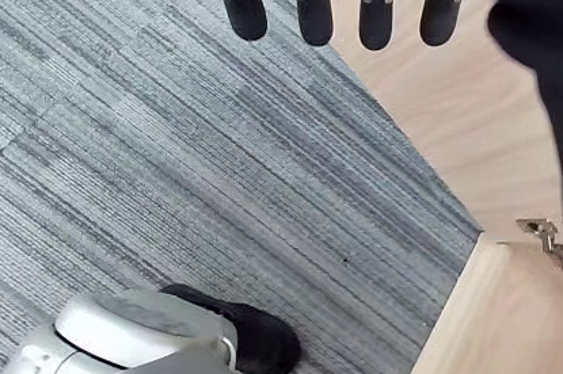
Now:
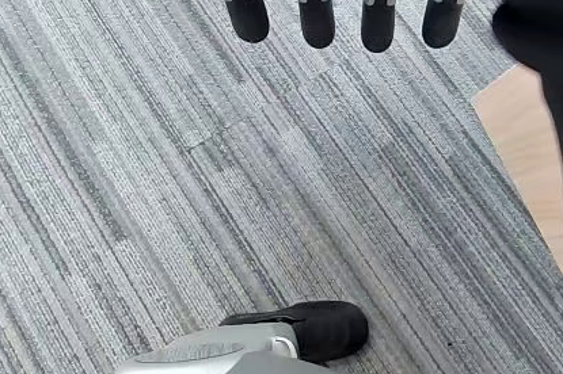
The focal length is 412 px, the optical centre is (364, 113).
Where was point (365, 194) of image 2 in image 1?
[229, 145]
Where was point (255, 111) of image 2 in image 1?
[72, 88]
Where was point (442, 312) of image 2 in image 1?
[333, 233]
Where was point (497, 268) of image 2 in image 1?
[376, 178]
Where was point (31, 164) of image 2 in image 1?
out of view
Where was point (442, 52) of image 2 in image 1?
out of view
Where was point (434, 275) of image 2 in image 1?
[318, 203]
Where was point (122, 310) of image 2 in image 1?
out of view
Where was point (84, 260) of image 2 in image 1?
out of view
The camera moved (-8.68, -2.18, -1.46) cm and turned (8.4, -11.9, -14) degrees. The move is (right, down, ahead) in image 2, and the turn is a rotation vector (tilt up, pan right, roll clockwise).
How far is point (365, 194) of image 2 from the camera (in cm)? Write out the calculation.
In image 1: (229, 145)
Lens distortion: small
Without the rotation = (229, 145) rotated by (-8.4, 11.9, 14) degrees = (306, 181)
Disparity in x = 306 - 365 = -59 px
Pixels from centre = 306 - 364 = -58 px
Depth = (focal length * move right - pixels from centre * move ahead) / disparity = (412 * (-8.68) - (-58) * (-1.46)) / (-59) = (-3576.16 - 84.68) / (-59) = -3660.84 / (-59) = 62.0 cm
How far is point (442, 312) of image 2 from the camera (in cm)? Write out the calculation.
In image 1: (333, 233)
Lens distortion: small
Without the rotation = (333, 233) rotated by (-8.4, 11.9, 14) degrees = (381, 300)
Disparity in x = 381 - 442 = -61 px
Pixels from centre = 381 - 364 = 17 px
Depth = (focal length * move right - pixels from centre * move ahead) / disparity = (412 * (-8.68) - 17 * (-1.46)) / (-61) = (-3576.16 - (-24.82)) / (-61) = -3551.34 / (-61) = 58.2 cm
